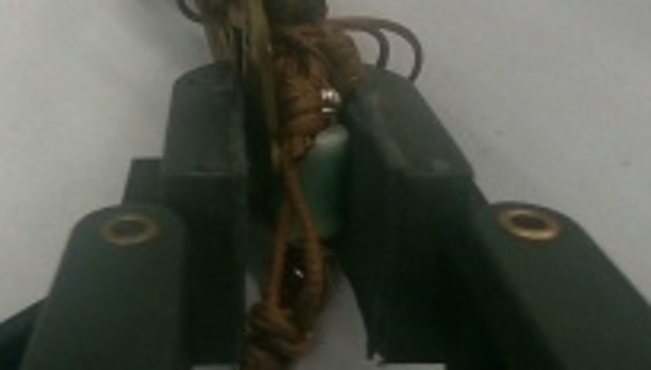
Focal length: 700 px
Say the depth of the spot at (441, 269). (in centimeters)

Roughly 8.1cm from the viewpoint.

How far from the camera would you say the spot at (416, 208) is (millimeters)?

Roughly 78mm from the viewpoint.

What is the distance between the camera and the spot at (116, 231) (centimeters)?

Estimated at 7.1cm.

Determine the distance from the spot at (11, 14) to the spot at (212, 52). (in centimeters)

It comes to 4.5cm.

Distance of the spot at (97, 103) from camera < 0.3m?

yes

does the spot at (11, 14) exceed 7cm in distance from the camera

yes

